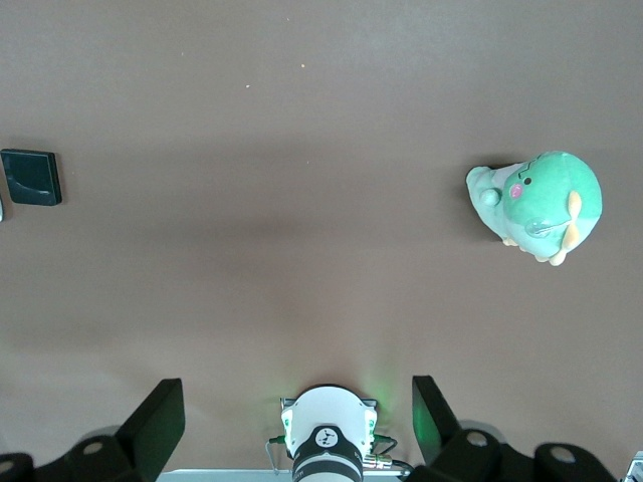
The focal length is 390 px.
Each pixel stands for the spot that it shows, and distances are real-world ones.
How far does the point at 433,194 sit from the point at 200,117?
14.50 inches

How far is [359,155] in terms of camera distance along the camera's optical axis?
0.582 m

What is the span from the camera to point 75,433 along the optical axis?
832 millimetres

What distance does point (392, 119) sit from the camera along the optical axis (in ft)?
1.838

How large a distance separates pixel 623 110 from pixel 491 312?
1.180ft

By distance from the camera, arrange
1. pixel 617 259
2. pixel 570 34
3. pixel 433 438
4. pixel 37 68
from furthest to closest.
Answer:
pixel 617 259, pixel 37 68, pixel 570 34, pixel 433 438

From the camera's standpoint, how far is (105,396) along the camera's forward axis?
0.787m

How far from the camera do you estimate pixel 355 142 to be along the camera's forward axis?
57.4cm

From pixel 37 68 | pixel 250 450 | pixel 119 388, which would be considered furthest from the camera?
pixel 250 450

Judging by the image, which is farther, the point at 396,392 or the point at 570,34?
the point at 396,392

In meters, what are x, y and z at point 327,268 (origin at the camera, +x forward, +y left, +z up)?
(0.656, -0.005, -0.044)

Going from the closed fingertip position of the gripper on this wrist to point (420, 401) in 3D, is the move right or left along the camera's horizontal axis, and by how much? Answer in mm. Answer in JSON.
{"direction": "right", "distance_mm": 44}

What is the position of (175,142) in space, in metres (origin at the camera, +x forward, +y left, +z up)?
(0.584, 0.224, 0.152)

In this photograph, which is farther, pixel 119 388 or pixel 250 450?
pixel 250 450

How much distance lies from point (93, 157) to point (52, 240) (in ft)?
0.579

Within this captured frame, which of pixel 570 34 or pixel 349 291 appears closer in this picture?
pixel 570 34

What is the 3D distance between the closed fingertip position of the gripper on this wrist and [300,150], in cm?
46.3

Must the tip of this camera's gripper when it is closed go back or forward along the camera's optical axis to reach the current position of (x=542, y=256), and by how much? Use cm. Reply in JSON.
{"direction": "forward", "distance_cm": 30.6}

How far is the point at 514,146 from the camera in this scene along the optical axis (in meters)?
0.567

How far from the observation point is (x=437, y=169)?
0.584m

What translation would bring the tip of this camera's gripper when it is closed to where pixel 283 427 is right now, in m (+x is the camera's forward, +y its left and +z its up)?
(0.635, 0.072, -0.322)

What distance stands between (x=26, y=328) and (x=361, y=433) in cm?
65.5

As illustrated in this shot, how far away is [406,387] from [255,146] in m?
0.523

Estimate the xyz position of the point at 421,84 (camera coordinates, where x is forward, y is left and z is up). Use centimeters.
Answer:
(54.1, -13.6, 22.1)

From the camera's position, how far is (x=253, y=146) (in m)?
0.583

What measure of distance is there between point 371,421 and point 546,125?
591mm

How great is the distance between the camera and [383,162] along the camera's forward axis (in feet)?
1.916
